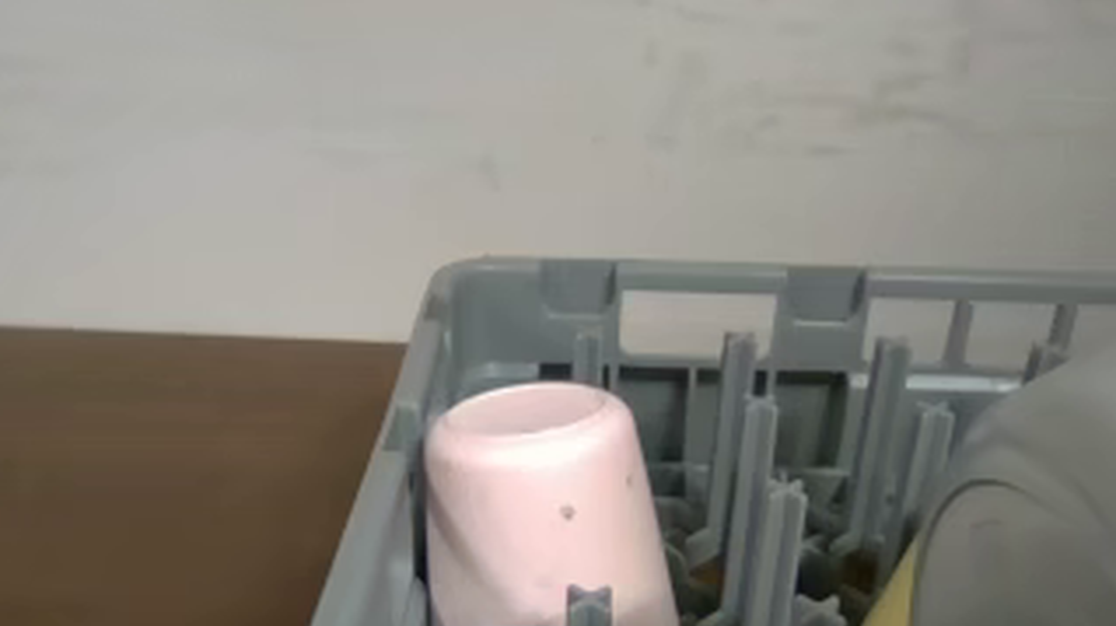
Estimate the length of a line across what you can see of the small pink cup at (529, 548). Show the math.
Real span ≈ 6.4 cm
Endpoints: (427, 555), (661, 540)
Span in the image = sqrt((661 - 427)^2 + (555 - 540)^2) = 234 px
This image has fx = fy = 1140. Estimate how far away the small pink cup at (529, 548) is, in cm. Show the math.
Distance from the camera = focal length * real span / span in the image = 1140 * 6.4 / 234 = 31.2 cm
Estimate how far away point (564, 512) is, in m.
0.293
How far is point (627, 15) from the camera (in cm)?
53.9
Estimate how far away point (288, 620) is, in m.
0.414
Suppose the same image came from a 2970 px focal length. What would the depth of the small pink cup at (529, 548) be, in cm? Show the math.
Distance from the camera = focal length * real span / span in the image = 2970 * 6.4 / 234 = 81.2 cm
